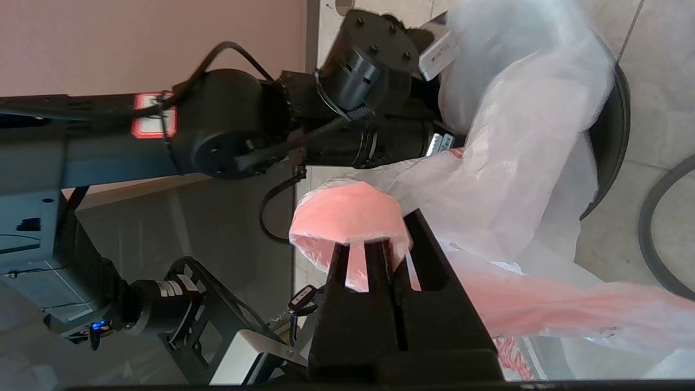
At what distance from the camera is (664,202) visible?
46.7cm

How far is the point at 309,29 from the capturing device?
2.700ft

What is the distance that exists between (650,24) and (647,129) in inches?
5.10

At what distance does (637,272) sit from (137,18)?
2.948ft

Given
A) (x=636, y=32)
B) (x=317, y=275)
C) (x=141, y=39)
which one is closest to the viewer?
(x=636, y=32)

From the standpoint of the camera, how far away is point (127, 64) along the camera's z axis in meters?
0.61

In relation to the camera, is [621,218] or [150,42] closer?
[621,218]

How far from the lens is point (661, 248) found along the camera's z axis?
48.3 centimetres

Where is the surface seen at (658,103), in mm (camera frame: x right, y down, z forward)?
(397, -120, 442)

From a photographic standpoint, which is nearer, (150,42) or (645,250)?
(645,250)

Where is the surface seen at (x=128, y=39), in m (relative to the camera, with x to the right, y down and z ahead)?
(-0.379, -0.272, 0.597)

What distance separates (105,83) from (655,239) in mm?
898

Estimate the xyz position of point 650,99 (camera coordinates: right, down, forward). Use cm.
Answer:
(39.0, -12.7, 44.6)

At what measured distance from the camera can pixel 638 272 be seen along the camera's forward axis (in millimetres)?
510

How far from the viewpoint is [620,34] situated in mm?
448

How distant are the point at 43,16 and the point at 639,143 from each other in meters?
0.87

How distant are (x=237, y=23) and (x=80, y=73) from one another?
29.8 centimetres

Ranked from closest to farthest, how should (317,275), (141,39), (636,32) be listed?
1. (636,32)
2. (141,39)
3. (317,275)

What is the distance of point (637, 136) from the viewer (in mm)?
466

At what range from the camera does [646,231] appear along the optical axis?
0.49 metres

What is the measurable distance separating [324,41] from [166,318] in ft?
2.23

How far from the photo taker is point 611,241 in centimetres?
52.3

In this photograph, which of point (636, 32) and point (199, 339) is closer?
point (636, 32)
